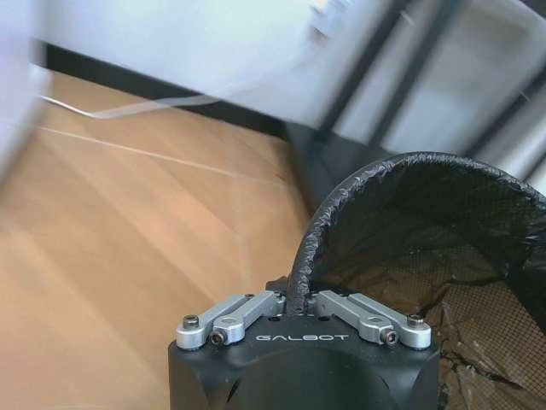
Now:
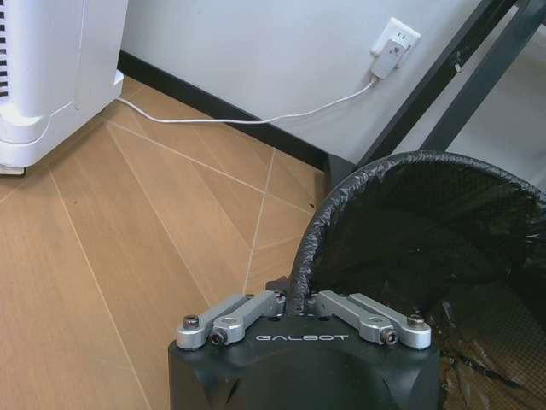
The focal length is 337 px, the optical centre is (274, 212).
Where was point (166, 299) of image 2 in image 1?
[175, 312]
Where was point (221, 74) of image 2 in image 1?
[154, 51]
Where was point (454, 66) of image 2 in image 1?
[400, 16]
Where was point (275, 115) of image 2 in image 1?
[219, 86]
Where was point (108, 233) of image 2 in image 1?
[89, 259]
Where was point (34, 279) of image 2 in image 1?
[27, 334]
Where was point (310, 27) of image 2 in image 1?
out of view
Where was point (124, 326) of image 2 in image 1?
[143, 353]
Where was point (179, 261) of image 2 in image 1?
[174, 269]
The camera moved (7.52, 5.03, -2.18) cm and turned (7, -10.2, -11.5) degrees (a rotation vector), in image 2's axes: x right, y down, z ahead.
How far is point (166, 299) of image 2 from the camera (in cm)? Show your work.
Same point in image 1: (175, 312)
Lens distortion: small
Without the rotation = (175, 312) rotated by (-7, 10.2, 11.5) degrees = (213, 337)
Shift in x = 213 − 166 = 47 px
Pixels from centre = 213 − 274 = -61 px
Depth = (focal length × move right − pixels from centre × move ahead) / shift = (337 × 7.52 − (-61) × (-2.18)) / 47 = (2534.24 − 132.98) / 47 = 2401.26 / 47 = 51.1 cm
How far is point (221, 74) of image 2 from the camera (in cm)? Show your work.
Same point in image 1: (154, 51)
Lens distortion: small
Without the rotation = (154, 51) rotated by (-7, 10.2, 11.5) degrees = (249, 91)
Shift in x = 249 − 221 = 28 px
Pixels from centre = 249 − 274 = -25 px
Depth = (focal length × move right − pixels from centre × move ahead) / shift = (337 × 7.52 − (-25) × (-2.18)) / 28 = (2534.24 − 54.5) / 28 = 2479.74 / 28 = 88.6 cm
